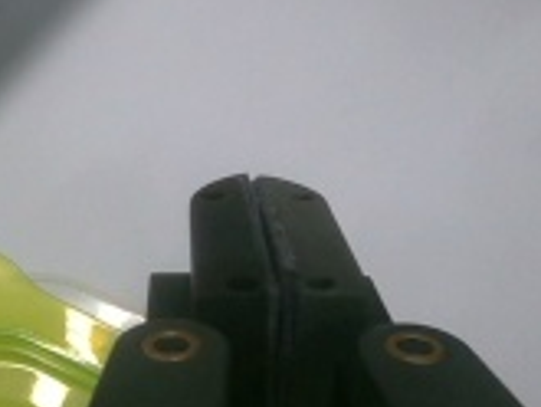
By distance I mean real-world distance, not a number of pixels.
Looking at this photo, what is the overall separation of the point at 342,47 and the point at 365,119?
0.077 feet

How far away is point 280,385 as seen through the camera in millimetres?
86

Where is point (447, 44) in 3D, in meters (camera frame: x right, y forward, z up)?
(0.049, 0.209, 0.044)

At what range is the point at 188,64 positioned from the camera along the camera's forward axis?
0.196m

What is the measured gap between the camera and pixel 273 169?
0.185m

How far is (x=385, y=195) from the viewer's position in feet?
0.611

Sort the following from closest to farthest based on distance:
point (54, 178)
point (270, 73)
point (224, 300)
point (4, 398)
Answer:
point (224, 300)
point (4, 398)
point (54, 178)
point (270, 73)

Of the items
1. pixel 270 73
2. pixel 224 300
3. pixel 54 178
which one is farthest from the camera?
pixel 270 73

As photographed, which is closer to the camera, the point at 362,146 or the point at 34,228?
the point at 34,228

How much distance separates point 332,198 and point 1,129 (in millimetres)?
87

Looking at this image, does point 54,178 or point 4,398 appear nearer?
point 4,398

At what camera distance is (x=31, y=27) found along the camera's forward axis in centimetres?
19.4

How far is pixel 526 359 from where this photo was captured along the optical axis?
17.2cm

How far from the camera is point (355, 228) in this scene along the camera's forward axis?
18.1cm

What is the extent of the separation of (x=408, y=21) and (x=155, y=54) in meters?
0.073

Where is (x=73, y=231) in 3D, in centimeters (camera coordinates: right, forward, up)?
(-4.8, 17.1, -0.7)

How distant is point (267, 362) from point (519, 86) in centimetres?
14.8

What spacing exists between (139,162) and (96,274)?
32 millimetres

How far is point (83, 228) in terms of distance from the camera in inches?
6.76

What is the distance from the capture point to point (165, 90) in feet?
0.628

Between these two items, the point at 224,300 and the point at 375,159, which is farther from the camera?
the point at 375,159

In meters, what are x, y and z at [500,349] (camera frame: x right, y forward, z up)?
(0.054, 0.173, -0.035)
